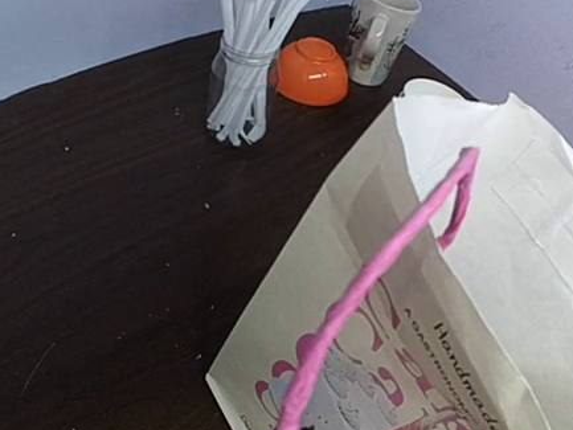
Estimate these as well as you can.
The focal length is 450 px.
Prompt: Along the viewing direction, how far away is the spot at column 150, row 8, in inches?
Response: I'd say 22.3 inches.

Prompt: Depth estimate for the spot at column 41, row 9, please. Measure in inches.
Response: The depth is 17.9 inches.

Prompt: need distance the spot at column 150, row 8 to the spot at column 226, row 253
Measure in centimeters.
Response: roughly 38.6 centimeters

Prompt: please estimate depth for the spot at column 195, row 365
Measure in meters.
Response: Somewhere near 0.345 meters.

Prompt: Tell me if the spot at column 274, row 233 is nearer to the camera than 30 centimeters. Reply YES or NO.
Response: NO

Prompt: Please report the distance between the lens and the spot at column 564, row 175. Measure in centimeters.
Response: I'd estimate 21.1 centimeters.

